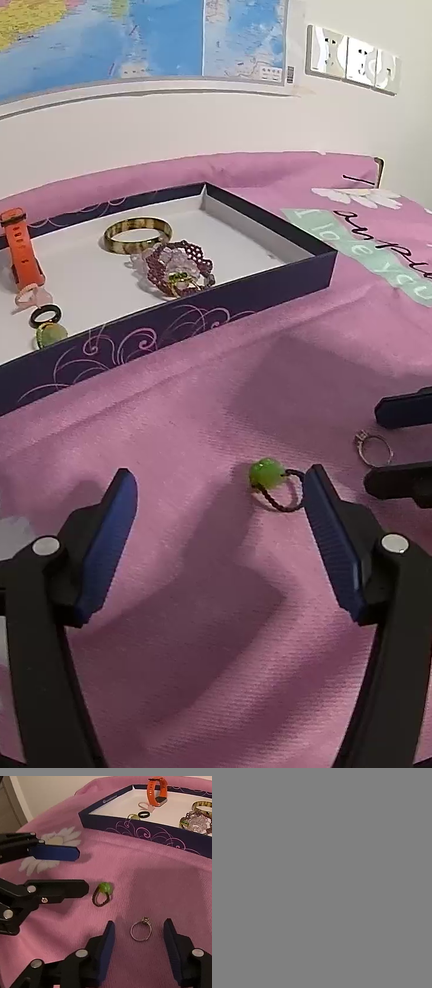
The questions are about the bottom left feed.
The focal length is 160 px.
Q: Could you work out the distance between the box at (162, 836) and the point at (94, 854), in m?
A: Around 0.096 m, point to point.
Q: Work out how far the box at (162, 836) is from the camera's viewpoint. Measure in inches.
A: Approximately 7.1 in.
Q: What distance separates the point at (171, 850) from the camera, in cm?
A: The camera is 17.9 cm from the point at (171, 850).
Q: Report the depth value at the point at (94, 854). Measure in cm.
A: 21.7 cm, roughly.
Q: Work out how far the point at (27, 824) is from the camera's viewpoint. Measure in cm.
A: I'd estimate 45.5 cm.
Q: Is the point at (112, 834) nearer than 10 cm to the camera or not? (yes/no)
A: no
